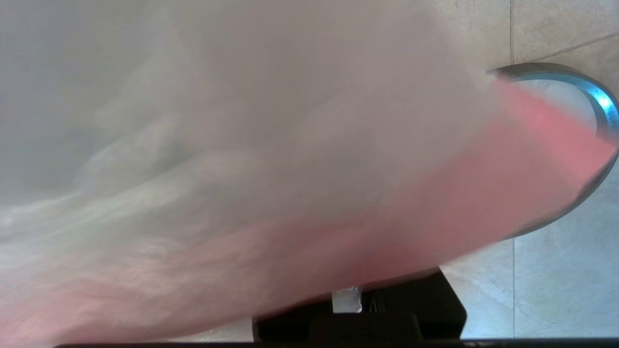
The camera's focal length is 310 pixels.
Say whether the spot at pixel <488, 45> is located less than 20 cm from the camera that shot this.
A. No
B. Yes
A
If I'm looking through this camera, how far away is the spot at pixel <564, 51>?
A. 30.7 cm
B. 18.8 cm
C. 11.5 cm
A
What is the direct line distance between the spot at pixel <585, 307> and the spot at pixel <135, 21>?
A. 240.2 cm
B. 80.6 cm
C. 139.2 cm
B
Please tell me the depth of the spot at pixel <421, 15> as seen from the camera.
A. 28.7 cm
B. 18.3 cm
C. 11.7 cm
A
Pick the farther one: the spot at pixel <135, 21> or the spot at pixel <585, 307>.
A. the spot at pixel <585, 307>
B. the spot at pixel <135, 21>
A
